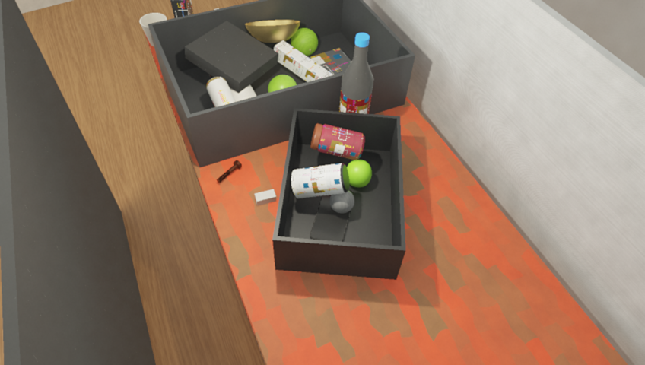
| distance between the bowl at pixel (273, 30) and the can at pixel (319, 181) | 0.50 m. |
| nearest pick (the can at pixel (319, 181), the box at pixel (231, 55)) | The can. |
| the bowl at pixel (273, 30) z-depth | 1.30 m. |
| farther of the spot at (111, 361) and the spot at (194, 208) | The spot at (194, 208). |
| the spot at (273, 71) distance from viewpoint | 1.44 m. |
| farther target (the spot at (459, 250), the spot at (153, 135)) | The spot at (153, 135). |
| the box at pixel (231, 55)–the spot at (273, 71) distance | 0.20 m. |
